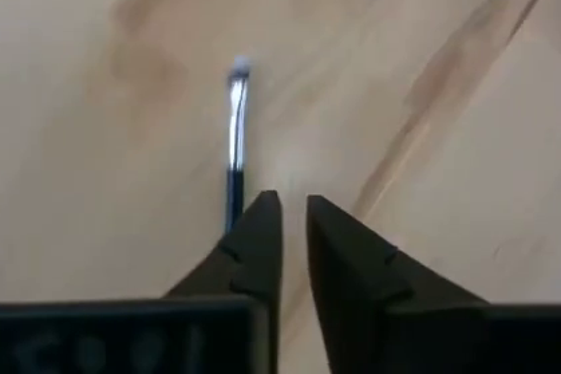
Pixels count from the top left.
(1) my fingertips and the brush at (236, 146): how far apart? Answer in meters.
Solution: 0.058 metres
